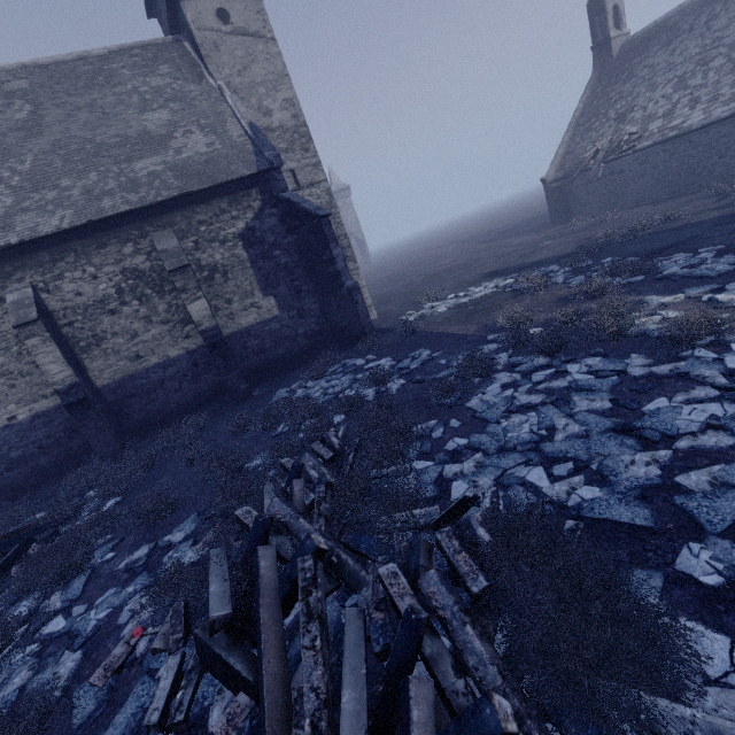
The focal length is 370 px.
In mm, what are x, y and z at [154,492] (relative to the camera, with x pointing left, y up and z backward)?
(4101, -2399, -7074)

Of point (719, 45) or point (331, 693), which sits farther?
point (719, 45)

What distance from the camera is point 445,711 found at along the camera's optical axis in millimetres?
2543

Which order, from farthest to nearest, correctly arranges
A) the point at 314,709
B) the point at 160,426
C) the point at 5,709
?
the point at 160,426 > the point at 5,709 > the point at 314,709

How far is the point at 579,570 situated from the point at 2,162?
58.0ft

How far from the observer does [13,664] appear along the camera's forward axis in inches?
187

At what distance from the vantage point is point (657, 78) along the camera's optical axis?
1988 cm

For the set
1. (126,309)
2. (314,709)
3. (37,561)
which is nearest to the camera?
(314,709)

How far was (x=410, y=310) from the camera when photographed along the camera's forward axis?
16.7 metres

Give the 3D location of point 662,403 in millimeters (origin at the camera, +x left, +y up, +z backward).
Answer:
(-3870, -475, -4828)

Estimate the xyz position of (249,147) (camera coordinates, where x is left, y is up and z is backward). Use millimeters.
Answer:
(4187, 7822, -13070)

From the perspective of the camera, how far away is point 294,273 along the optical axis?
1398 centimetres

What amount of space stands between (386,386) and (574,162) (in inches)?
909

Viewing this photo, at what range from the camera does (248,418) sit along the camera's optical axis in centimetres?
997

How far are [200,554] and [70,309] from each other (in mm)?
10514

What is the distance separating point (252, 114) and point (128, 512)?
592 inches

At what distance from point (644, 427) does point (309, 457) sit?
475 cm

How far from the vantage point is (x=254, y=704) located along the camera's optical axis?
3.19 m

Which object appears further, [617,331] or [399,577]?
[617,331]

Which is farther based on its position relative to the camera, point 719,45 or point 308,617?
point 719,45

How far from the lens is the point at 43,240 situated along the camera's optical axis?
36.2ft

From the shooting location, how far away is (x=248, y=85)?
14.5 meters

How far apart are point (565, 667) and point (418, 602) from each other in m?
1.13
